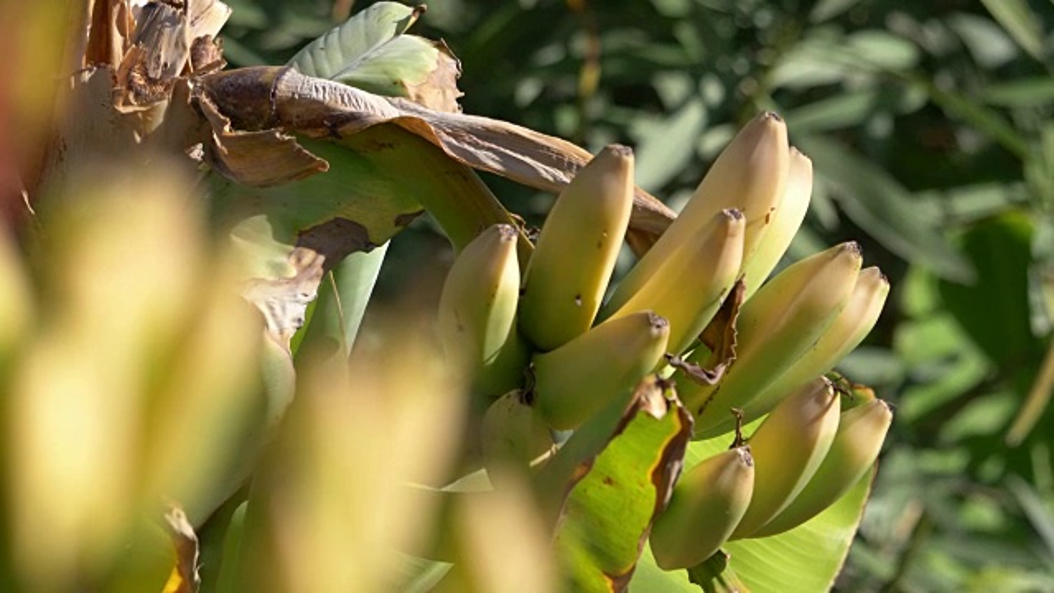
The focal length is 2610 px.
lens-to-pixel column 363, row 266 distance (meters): 1.044
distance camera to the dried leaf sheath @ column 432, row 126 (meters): 0.944
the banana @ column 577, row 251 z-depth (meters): 0.950
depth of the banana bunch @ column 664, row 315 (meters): 0.946
